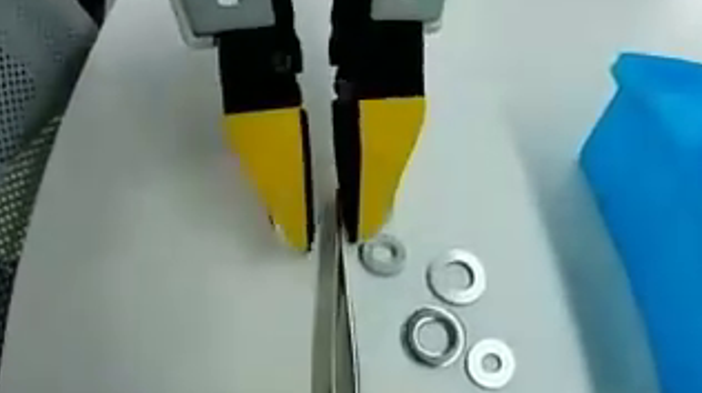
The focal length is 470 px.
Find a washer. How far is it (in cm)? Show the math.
Pixel: (438, 276)
Endpoints: (444, 253), (469, 303)
Span in the image = sqrt((469 - 444)^2 + (303 - 253)^2) = 56 px
Physical span ≈ 1.8 cm
Distance from the camera = focal length * physical span / span in the image = 470 * 1.8 / 56 = 15.1 cm
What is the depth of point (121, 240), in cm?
14.5
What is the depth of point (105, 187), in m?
0.157
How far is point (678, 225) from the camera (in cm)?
12.6
